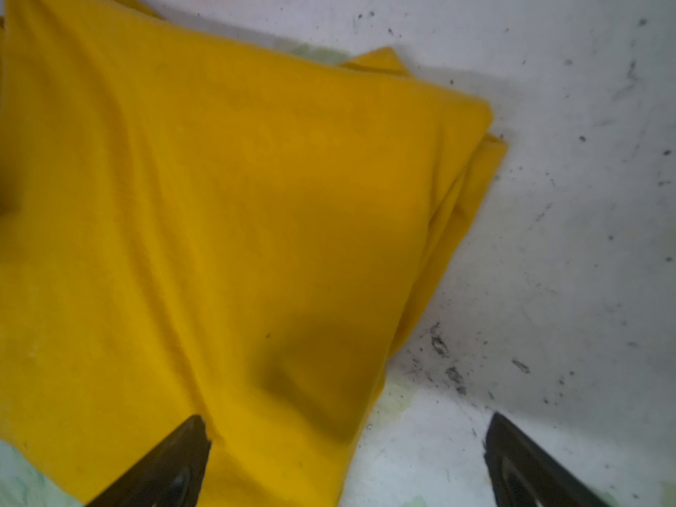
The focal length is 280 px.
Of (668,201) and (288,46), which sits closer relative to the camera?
(668,201)

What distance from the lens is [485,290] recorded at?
0.12 m

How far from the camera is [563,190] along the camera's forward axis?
109mm

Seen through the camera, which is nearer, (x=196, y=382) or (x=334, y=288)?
(x=334, y=288)

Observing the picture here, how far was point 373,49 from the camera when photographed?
0.406ft

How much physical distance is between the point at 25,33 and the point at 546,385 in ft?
0.89

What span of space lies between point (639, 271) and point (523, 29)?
0.10 metres

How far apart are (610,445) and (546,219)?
0.09 m

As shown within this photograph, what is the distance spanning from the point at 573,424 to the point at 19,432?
0.842 feet

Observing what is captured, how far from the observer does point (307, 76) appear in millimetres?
108

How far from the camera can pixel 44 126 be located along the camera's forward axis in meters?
0.14

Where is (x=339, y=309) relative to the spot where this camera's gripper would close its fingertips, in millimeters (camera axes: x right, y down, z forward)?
(-1, -36, 11)

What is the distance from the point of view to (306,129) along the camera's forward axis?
0.11 metres

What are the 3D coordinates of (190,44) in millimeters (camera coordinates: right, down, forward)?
(-58, -76, 117)

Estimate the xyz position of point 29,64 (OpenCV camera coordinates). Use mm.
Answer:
(-142, -81, 140)

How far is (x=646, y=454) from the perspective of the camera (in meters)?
0.10

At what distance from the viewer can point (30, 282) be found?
14.4cm

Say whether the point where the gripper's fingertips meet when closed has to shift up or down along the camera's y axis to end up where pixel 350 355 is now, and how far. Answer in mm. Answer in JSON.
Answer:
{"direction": "up", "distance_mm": 20}

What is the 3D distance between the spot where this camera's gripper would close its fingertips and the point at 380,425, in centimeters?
4.7

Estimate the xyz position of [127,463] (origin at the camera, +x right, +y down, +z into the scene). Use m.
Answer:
(-0.100, 0.094, 0.134)

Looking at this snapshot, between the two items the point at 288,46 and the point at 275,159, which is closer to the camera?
the point at 275,159

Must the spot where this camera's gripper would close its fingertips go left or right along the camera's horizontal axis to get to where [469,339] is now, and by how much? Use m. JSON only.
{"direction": "right", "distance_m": 0.055}

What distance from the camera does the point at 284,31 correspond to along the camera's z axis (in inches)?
5.22

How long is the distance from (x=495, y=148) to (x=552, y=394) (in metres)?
0.10

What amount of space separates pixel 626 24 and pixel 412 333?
13.2 cm
